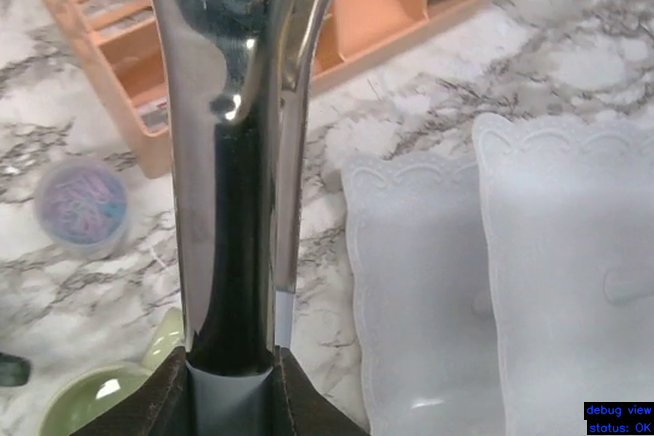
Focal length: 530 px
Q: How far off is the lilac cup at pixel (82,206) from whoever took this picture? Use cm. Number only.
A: 32.8
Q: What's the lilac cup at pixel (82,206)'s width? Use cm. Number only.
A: 6.5
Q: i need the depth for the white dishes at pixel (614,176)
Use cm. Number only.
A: 31.4
